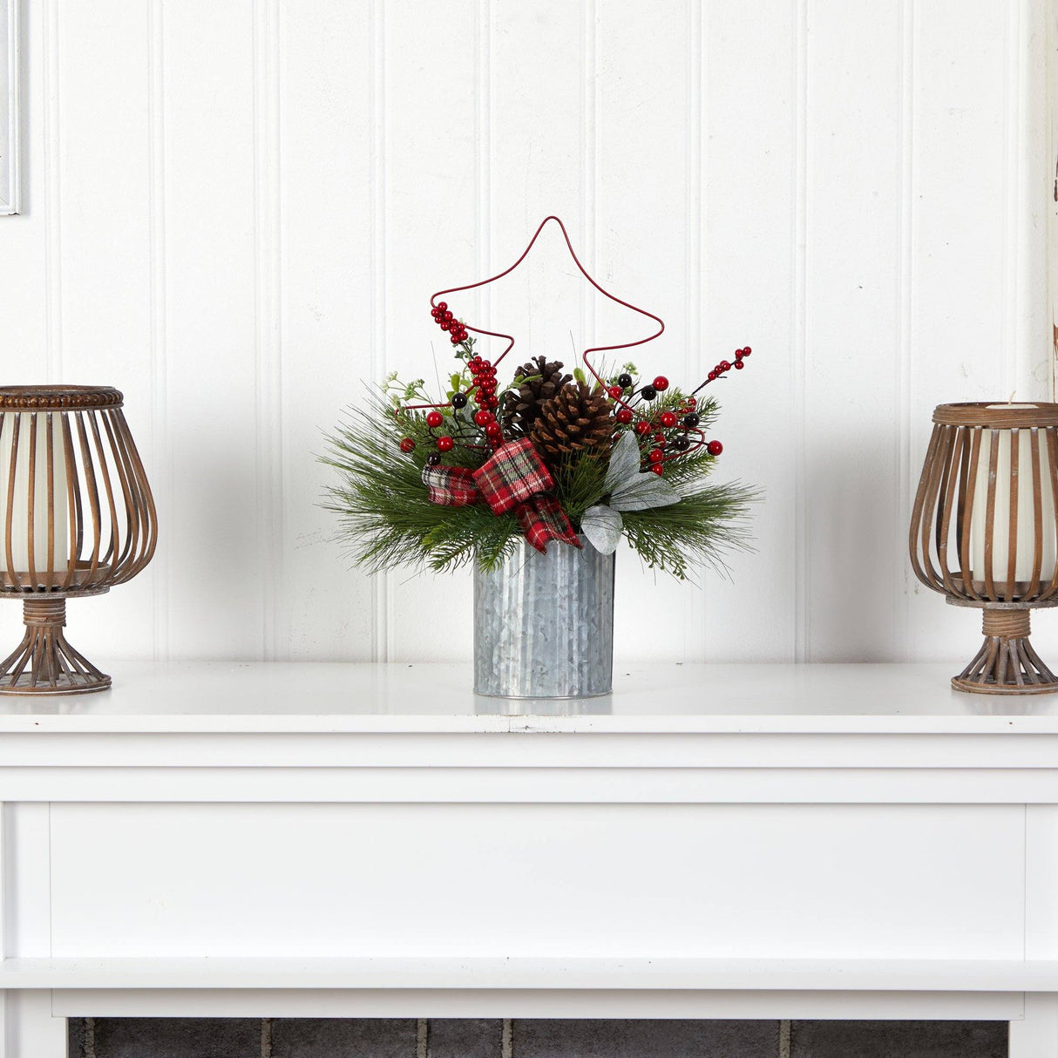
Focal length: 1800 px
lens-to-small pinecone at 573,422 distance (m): 1.69
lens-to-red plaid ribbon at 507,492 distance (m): 1.68
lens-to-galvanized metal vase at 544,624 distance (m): 1.74
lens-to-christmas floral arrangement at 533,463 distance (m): 1.68
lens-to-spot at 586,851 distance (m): 1.71
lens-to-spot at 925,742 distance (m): 1.69
